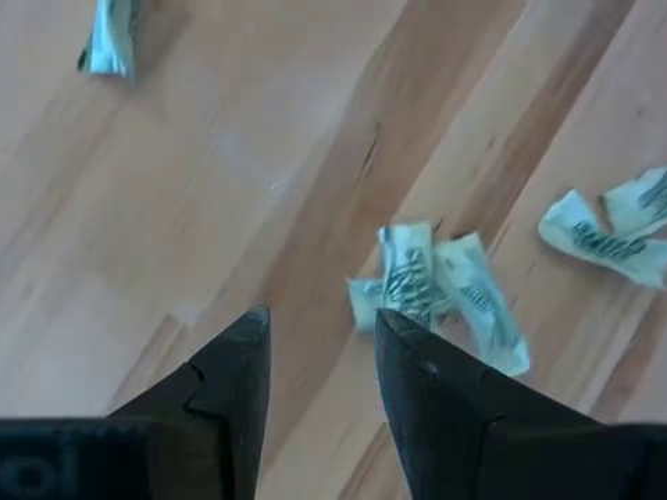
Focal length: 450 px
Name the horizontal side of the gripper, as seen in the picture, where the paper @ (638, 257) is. right
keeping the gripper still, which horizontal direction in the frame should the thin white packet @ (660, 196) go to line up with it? left
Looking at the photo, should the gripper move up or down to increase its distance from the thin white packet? down
